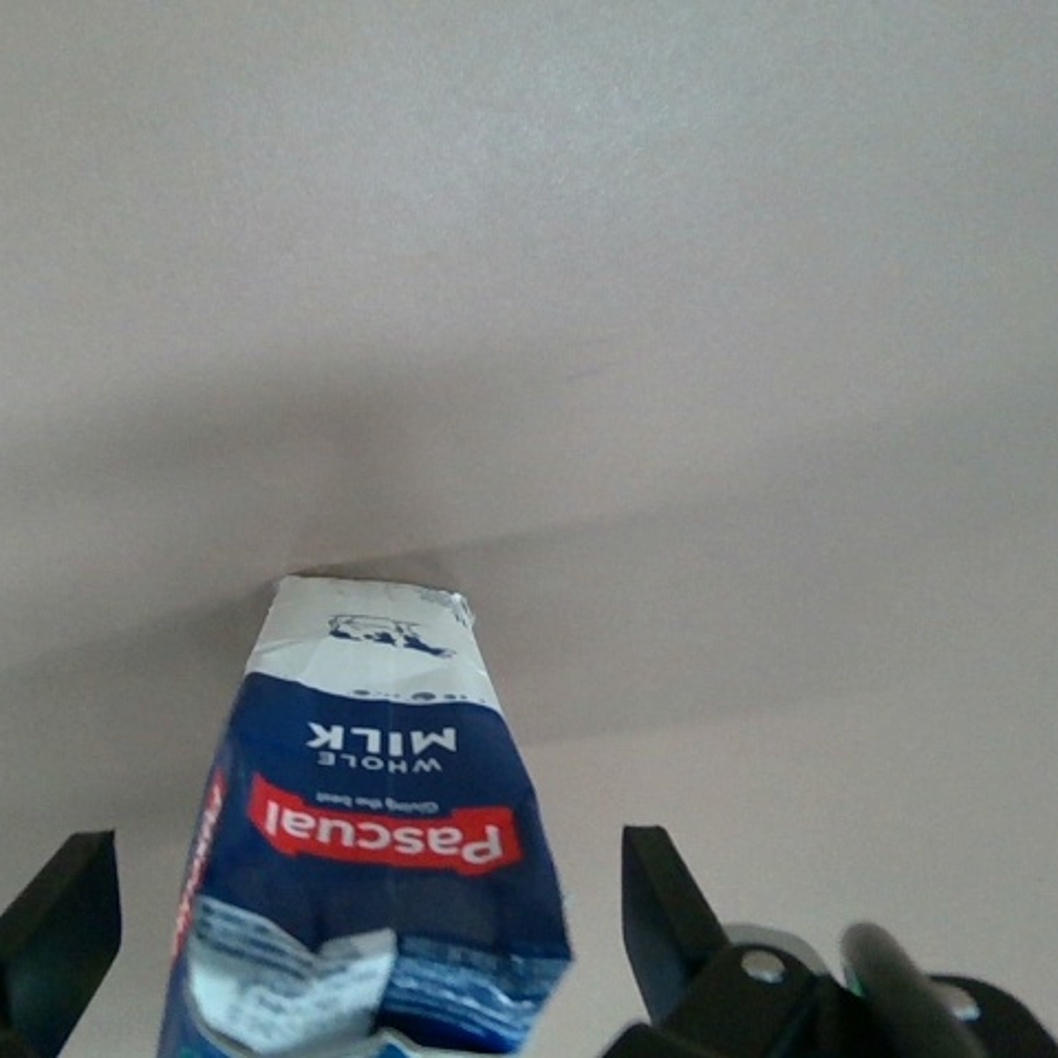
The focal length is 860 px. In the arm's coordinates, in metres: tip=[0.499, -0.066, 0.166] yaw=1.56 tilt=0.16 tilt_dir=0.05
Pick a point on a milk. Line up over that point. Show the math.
Milk: pixel (371, 847)
Where the gripper would land: (370, 843)
Offset right in the image ≈ 0.000 m
Offset up in the image ≈ -0.001 m
Image right, in the arm's axes = (cos(yaw), sin(yaw)) = (cos(1.56), sin(1.56)) = (0.011, 1.000)
Image up, in the arm's axes = (-sin(yaw), cos(yaw)) = (-1.000, 0.011)
Move = offset right × image right + offset up × image up = 0.000 × (0.011, 1.000) + (-0.001) × (-1.000, 0.011) = (0.001, 0.000) m
Target = tip + move = (0.499, -0.066) + (0.001, 0.000) = (0.500, -0.066) m
Length of the move = √(0.001² + 0.000²) = 0.001 m
Lined up before the move (within 0.02 m)? 0.001 < 0.02, so yes
